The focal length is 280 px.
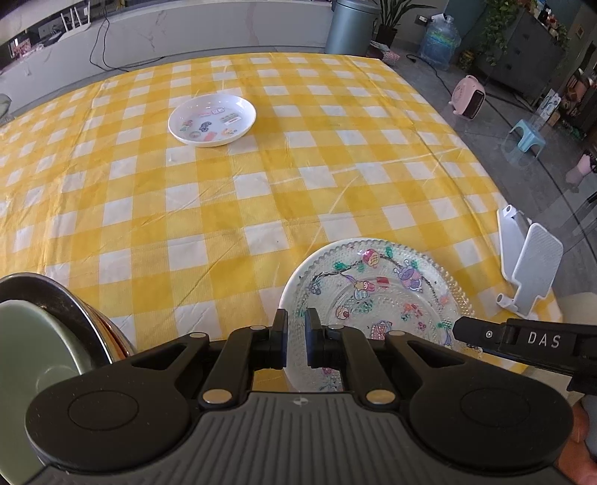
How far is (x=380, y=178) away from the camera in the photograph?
0.27 meters

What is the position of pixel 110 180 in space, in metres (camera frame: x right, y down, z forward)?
(-0.186, -0.068, 0.222)

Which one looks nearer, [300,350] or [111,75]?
[300,350]

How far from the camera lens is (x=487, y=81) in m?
1.74

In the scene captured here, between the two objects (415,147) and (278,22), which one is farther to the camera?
(278,22)

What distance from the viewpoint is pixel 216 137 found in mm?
263

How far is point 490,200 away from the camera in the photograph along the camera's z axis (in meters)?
0.30

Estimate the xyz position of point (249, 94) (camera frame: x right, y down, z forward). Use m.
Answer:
(-0.065, -0.201, 0.317)

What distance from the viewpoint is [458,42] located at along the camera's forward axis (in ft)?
4.68

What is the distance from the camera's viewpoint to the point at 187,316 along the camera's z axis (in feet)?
0.59

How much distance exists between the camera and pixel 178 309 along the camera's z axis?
0.18 m

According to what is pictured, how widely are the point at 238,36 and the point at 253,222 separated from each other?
1.52 metres

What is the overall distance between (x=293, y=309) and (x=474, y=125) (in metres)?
1.64

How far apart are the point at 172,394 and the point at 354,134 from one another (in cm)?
31.6

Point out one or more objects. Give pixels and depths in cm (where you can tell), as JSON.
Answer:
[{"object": "clear glass plate", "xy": [377, 295]}, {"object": "white plate", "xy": [212, 120], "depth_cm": 27.7}, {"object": "counter", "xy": [231, 209], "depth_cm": 22.7}, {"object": "green bowl", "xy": [34, 358]}, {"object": "metal bowl", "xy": [71, 302], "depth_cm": 8.4}]

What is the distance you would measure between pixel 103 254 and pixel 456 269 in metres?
0.31

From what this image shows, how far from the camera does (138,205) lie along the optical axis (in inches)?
8.45

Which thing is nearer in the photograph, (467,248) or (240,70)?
(467,248)
